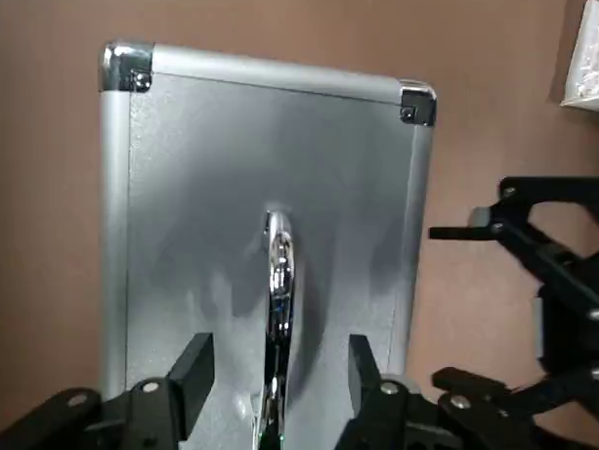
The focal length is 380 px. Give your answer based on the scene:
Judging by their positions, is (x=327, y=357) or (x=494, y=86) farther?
(x=494, y=86)

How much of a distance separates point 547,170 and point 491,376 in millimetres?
226

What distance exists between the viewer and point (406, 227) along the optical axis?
0.631 ft

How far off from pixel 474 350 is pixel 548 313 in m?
0.260

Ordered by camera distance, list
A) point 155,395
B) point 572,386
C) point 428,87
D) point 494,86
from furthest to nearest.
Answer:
point 494,86 → point 428,87 → point 572,386 → point 155,395

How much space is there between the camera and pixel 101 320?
0.177m

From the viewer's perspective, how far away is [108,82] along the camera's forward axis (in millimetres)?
160

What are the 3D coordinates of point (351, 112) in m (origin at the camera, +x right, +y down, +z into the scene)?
(0.024, -0.053, 0.179)

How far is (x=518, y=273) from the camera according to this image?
0.395 meters

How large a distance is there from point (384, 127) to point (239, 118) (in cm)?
6.9

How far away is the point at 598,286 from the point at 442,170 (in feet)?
0.743

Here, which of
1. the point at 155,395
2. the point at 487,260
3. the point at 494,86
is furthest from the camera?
the point at 487,260

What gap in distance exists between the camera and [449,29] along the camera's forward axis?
0.345 m

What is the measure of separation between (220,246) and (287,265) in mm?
49

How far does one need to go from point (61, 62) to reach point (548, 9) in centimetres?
43.5

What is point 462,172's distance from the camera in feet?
1.203

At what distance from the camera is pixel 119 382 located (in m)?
0.177

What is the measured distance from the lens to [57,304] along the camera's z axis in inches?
12.32

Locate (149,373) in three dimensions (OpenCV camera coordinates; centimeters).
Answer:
(-7.1, 7.0, 17.8)

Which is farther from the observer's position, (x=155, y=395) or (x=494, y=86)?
(x=494, y=86)

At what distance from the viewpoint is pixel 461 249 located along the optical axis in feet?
1.238

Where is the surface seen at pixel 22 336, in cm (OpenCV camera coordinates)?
(-22.8, 9.1, 31.1)

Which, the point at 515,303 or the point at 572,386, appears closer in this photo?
the point at 572,386
